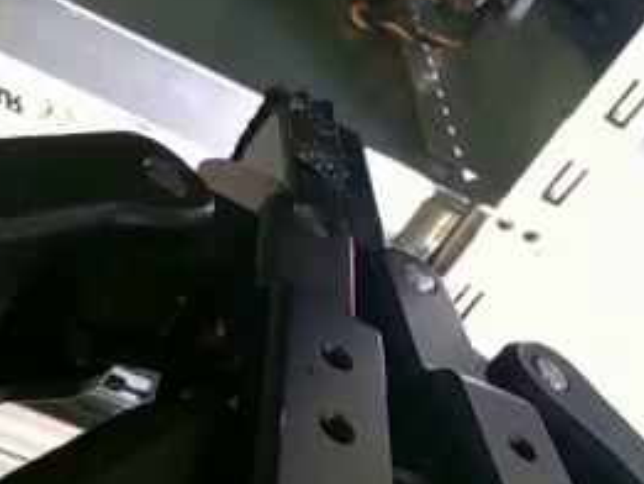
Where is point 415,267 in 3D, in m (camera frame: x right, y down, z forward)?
(0.012, 0.003, 0.128)

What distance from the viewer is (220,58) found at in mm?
221

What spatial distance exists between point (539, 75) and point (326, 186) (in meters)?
0.12

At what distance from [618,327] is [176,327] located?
1.259 feet

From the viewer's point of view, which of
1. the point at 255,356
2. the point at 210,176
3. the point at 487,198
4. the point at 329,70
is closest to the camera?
the point at 255,356

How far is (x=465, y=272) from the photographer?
228mm

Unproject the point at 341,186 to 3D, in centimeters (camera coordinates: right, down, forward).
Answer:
(0.3, -0.8, 13.9)

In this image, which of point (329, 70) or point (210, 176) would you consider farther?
point (329, 70)

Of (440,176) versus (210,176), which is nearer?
(210,176)

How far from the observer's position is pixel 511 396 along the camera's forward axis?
0.10m

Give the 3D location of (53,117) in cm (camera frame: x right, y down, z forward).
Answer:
(-6.1, -2.8, 21.8)

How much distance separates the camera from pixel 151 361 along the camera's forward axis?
0.361ft

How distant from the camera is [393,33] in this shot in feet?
0.97

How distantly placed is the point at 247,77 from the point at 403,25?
3.63 inches

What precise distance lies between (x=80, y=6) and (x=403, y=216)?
8.9 cm

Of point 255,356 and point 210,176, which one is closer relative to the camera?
point 255,356

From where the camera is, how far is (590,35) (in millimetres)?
214

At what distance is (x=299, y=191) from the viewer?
0.13 m

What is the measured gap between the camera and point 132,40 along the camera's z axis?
0.685 feet

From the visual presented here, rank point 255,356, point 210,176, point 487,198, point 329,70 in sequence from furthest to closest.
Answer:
point 329,70
point 487,198
point 210,176
point 255,356

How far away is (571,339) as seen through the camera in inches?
18.27
